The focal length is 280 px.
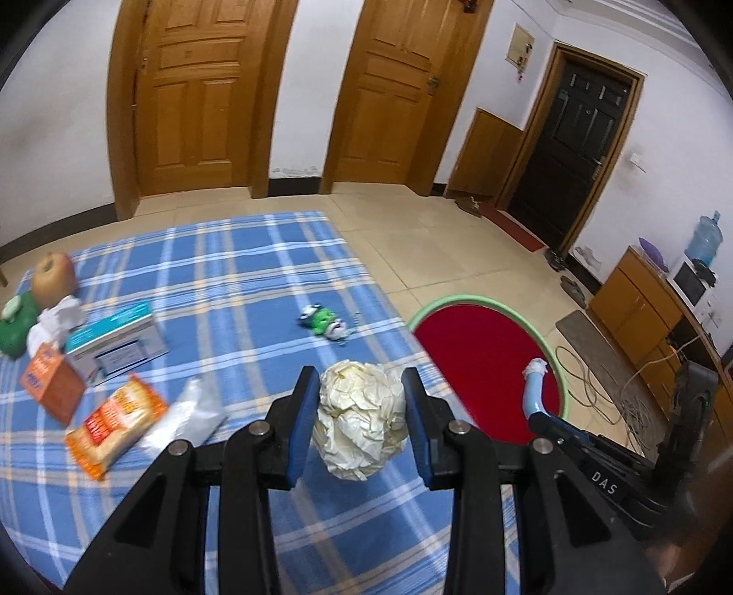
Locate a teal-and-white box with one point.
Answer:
(114, 347)

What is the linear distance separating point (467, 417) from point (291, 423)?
19.7 cm

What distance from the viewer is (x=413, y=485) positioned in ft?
0.570

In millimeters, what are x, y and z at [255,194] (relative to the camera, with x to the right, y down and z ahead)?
(-670, -674, 1568)

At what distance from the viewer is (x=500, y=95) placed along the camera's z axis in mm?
1680

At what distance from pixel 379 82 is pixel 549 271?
1871 millimetres

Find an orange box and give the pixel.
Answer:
(50, 389)

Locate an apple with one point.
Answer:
(52,274)

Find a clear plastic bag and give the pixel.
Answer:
(192, 412)

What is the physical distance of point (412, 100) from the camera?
5.623 feet

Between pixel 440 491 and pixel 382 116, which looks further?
pixel 382 116

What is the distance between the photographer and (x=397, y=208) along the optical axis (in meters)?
1.885

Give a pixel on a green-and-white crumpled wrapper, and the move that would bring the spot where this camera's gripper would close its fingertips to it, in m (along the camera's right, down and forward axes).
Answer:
(325,320), offset (-0.034, -0.019, 0.124)

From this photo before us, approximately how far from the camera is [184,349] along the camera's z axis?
21.0cm

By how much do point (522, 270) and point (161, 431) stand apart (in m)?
2.002

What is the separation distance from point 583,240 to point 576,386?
5.026ft

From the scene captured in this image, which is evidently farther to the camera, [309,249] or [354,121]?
[354,121]

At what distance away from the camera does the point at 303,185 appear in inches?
65.85

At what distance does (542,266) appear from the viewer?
6.077ft

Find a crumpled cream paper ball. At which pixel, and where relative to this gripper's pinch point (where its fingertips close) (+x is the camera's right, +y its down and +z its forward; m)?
(361, 423), offset (0.000, 0.010, -0.032)

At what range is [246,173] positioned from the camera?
1.595 metres

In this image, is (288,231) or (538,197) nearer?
(288,231)

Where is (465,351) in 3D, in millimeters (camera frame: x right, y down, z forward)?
(170, 81, 442)
